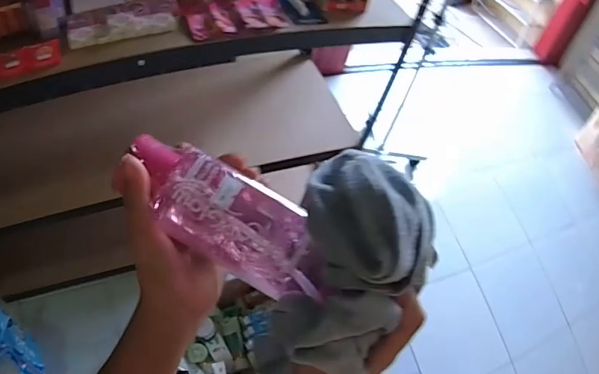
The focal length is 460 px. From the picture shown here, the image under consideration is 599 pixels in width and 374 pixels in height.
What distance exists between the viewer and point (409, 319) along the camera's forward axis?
26.8cm

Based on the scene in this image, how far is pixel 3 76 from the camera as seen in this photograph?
64.4 centimetres

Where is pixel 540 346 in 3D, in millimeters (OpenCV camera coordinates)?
(970, 564, 1539)

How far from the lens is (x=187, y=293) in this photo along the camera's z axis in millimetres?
289

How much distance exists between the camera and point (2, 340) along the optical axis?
868 mm

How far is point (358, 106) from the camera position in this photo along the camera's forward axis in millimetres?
2158

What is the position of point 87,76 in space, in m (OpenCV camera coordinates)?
(-0.710, -0.403, 1.439)

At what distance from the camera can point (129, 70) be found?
1.508 meters

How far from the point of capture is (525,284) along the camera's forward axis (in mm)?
1721

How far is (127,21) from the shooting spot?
0.733m

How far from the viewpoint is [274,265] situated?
0.278 meters
